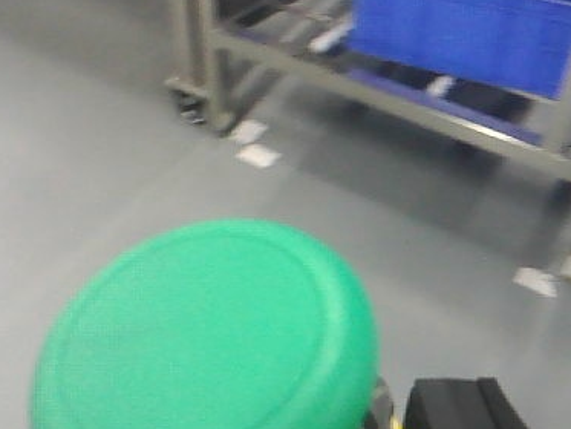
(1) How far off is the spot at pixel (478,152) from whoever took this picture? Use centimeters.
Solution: Around 164 cm.
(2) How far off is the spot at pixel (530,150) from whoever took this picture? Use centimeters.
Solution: Around 124 cm.
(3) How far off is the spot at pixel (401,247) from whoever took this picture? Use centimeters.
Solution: Around 145 cm.
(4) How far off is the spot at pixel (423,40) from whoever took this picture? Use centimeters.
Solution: Around 137 cm.
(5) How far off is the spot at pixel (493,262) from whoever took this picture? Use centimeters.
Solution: Around 143 cm.
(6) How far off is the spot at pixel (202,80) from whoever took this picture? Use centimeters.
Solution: Around 158 cm.
